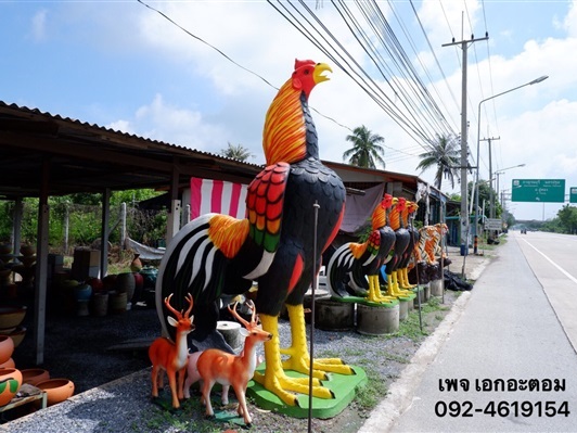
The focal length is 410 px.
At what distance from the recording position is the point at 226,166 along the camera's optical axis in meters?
5.74

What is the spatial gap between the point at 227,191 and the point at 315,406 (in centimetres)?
277

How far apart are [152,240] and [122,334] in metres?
10.5

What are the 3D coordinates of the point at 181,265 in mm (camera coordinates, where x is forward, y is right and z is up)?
(3828, -984, -450)

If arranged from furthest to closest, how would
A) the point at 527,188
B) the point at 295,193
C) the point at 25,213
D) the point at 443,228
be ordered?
the point at 527,188 → the point at 25,213 → the point at 443,228 → the point at 295,193

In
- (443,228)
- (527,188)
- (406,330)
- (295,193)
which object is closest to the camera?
(295,193)

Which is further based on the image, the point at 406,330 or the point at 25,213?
the point at 25,213

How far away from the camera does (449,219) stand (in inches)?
1306

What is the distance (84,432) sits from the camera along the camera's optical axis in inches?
125

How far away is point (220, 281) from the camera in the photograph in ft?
12.6

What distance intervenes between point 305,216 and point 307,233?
18cm

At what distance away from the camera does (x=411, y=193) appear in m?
14.7

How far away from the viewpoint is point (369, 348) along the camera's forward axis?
583 centimetres

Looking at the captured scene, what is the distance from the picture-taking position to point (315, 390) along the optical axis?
3.84 meters

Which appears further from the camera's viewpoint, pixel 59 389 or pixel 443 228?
pixel 443 228

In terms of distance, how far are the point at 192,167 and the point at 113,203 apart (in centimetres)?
1300

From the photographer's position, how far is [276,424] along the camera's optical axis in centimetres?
349

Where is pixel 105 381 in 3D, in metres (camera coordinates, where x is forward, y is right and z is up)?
(4.62, -2.03, -1.83)

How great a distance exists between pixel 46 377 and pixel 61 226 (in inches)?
513

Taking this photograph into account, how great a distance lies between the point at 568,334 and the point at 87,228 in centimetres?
1538

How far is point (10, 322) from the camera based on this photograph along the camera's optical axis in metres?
4.80

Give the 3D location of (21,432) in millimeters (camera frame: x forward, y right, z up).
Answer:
(3131, -2012, -1625)

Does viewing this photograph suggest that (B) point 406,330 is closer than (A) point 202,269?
No
